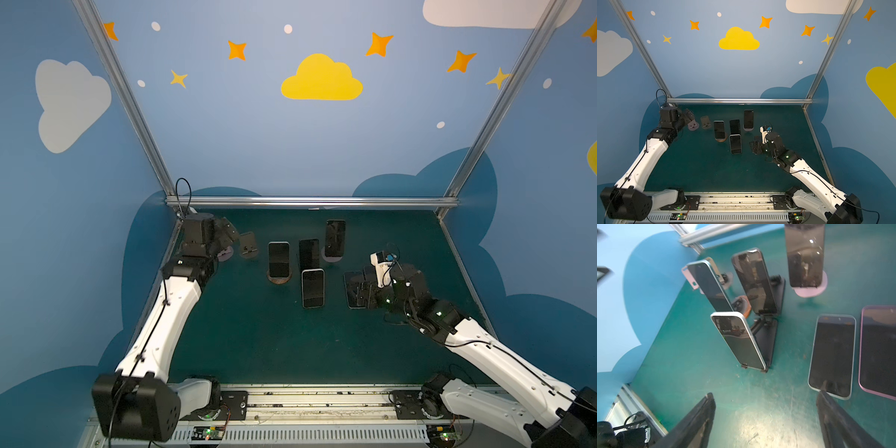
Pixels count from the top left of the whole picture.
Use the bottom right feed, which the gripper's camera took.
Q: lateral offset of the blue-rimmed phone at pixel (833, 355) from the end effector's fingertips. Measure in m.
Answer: right 0.141 metres
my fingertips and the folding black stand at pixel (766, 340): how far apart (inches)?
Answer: 8.9 inches
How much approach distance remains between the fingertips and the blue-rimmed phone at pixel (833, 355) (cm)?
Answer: 13.4 centimetres
